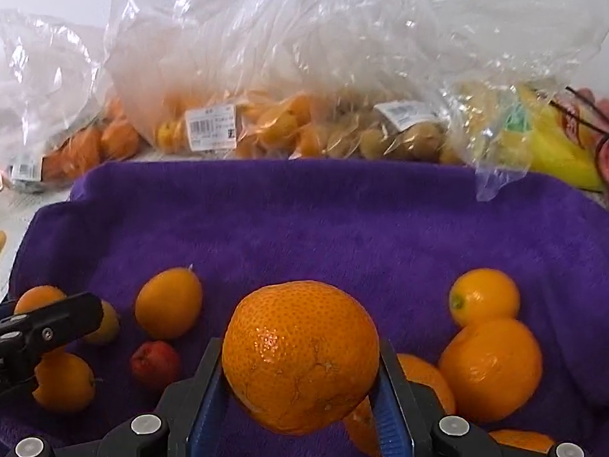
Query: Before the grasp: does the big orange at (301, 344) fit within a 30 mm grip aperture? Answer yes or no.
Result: no
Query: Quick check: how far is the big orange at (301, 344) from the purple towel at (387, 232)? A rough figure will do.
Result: 160 mm
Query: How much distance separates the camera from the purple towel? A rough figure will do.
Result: 241 mm
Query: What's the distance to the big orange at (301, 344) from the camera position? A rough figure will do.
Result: 93 mm
